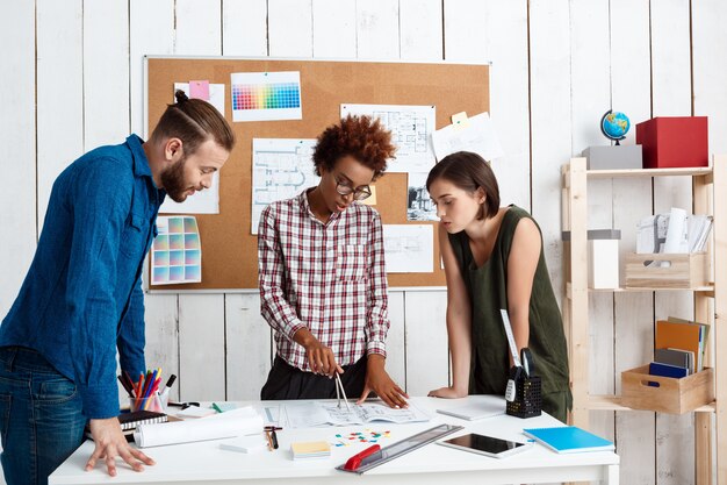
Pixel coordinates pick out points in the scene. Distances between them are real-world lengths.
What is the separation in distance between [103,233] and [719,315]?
2507 mm

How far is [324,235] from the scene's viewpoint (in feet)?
7.38

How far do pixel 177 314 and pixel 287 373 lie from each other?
0.87m

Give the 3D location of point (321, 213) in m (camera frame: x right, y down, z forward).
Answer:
(-0.15, -0.10, 2.28)

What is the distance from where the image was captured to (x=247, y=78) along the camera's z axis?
2920mm

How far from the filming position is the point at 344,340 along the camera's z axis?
2.25 meters

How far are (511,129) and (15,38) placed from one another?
2.22 metres

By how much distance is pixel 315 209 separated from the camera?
2.27 m

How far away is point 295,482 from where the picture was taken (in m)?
1.35

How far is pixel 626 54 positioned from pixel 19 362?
9.32 feet

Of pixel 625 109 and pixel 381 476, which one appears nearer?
pixel 381 476

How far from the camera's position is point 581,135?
308 centimetres

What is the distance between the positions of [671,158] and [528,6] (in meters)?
0.95

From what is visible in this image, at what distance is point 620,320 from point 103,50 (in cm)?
263

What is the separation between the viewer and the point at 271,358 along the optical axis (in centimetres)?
295

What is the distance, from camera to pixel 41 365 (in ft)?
4.73

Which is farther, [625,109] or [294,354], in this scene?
[625,109]

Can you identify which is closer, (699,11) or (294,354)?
(294,354)

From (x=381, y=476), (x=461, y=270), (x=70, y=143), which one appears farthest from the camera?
(x=70, y=143)

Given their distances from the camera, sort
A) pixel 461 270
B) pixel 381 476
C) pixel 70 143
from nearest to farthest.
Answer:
pixel 381 476
pixel 461 270
pixel 70 143

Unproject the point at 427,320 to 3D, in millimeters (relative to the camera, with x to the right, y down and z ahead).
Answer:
(293, 354, 3010)

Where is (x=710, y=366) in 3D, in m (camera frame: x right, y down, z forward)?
(1.54, 0.55, 2.94)

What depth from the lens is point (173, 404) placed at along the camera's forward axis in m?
1.86
